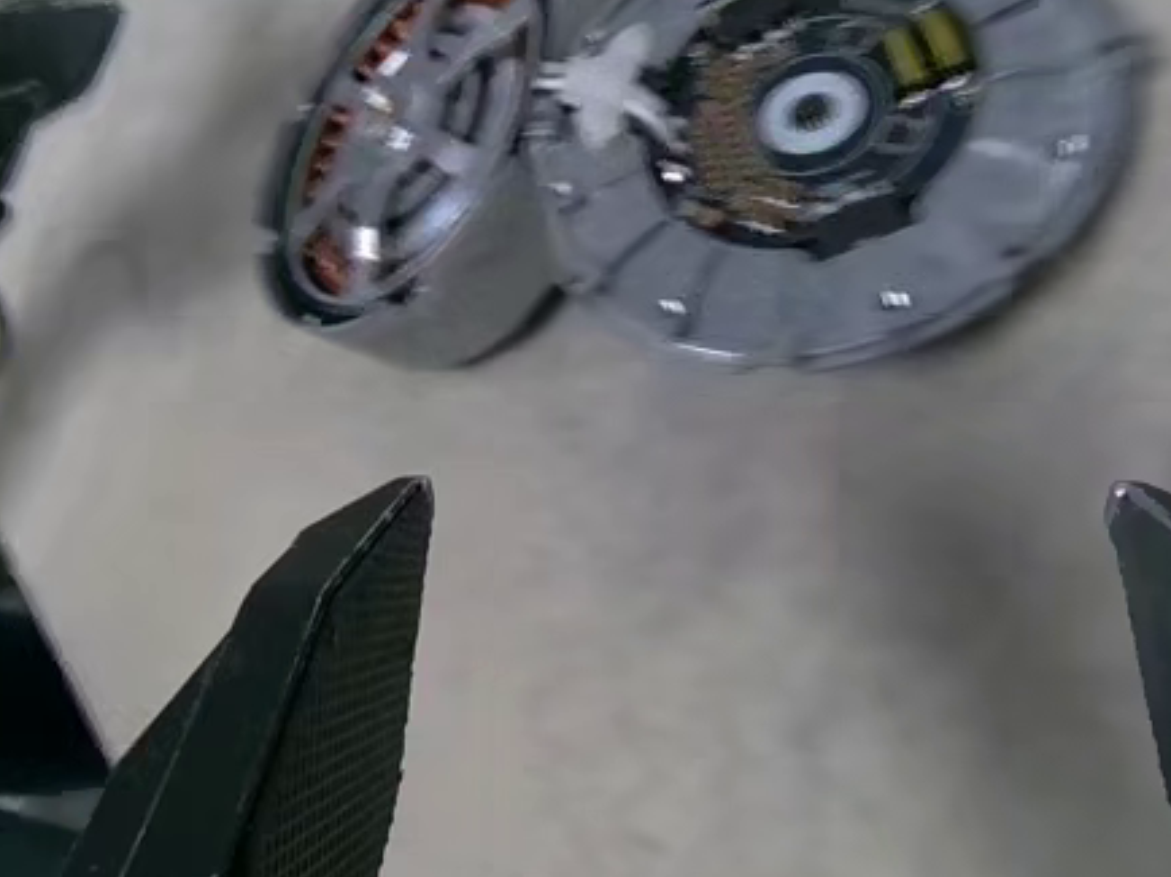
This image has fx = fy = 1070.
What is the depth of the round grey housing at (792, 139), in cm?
15.2
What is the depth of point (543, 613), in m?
0.166
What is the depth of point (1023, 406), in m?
0.133
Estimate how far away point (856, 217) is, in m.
0.146
